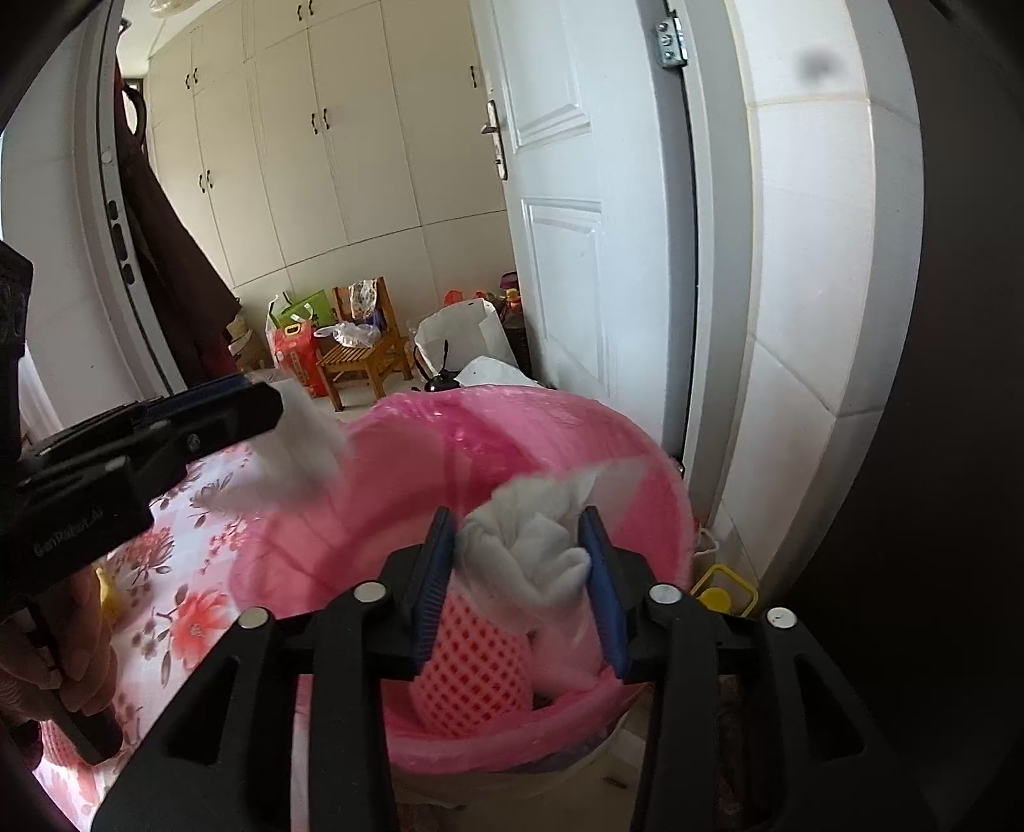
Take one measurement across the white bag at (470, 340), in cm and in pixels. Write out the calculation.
Real size ≈ 31.4 cm
Edges: (425, 359), (502, 328)
Size in pixels = √((502 - 425)² + (359 - 328)²) = 83 px
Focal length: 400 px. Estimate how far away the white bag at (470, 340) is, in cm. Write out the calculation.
Distance from the camera = focal length × real size / size in pixels = 400 × 31.4 / 83 = 151.3 cm
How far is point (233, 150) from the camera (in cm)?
137.7
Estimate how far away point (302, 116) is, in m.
1.36
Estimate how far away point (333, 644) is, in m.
0.06
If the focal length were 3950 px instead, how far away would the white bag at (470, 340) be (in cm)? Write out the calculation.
Distance from the camera = focal length × real size / size in pixels = 3950 × 31.4 / 83 = 1494.3 cm
